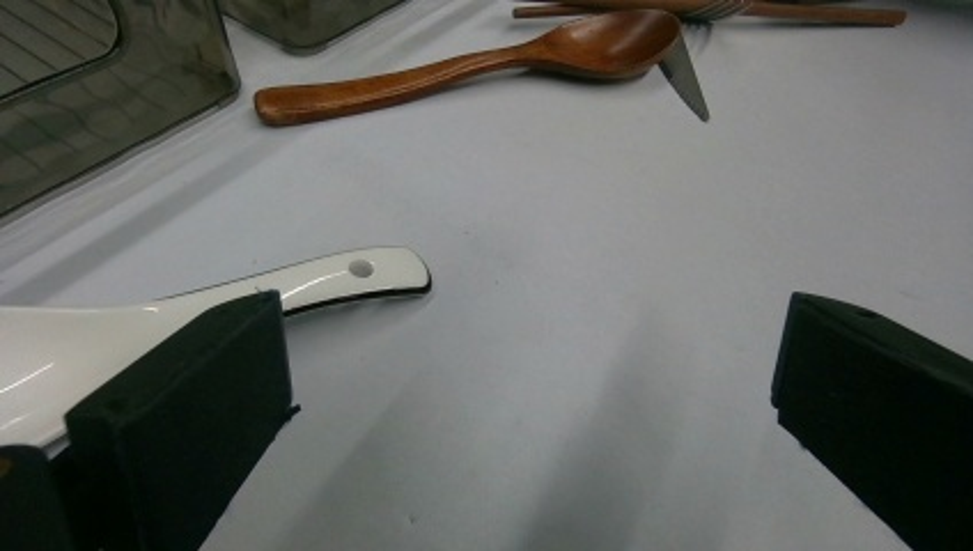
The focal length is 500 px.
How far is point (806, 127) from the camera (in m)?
0.219
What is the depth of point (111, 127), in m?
0.151
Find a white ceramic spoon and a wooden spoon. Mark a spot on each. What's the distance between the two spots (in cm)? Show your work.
White ceramic spoon: pixel (69, 347), depth ≈ 11.2 cm
Wooden spoon: pixel (602, 47), depth ≈ 21.0 cm
Offset in the image plane ≈ 18.4 cm
Depth offset = 21.0 - 11.2 = 9.8 cm
Total distance = √(offset in the image plane² + depth offset²) = √(18.4² + 9.8²) = 20.8 cm
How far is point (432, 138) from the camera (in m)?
0.184
